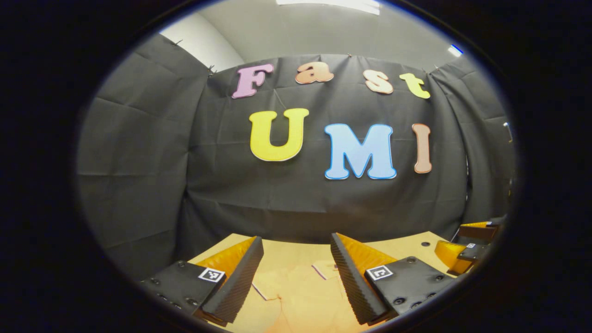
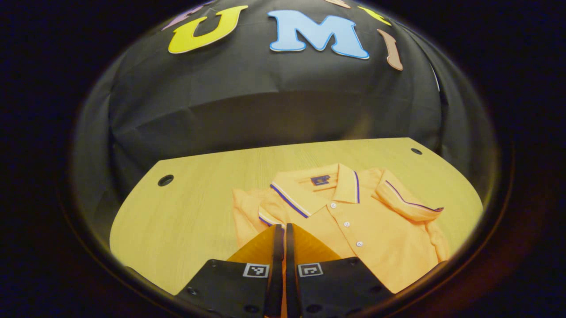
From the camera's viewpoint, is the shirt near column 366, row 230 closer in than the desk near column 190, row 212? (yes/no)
yes
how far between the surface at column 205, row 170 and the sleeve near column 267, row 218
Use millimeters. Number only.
279
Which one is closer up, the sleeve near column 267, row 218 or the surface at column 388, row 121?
sleeve near column 267, row 218
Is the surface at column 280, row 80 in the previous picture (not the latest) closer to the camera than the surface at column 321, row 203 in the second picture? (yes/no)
no
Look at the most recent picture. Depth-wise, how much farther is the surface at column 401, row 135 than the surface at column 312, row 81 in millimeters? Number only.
134
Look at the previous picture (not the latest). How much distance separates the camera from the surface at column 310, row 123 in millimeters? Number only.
835
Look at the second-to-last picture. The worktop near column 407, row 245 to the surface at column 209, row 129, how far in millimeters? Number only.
1528
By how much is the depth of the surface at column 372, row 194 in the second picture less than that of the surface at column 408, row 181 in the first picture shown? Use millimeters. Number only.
441
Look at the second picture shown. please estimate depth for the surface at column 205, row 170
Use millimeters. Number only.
357
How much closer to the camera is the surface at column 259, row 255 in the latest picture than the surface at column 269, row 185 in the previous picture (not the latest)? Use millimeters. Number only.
729
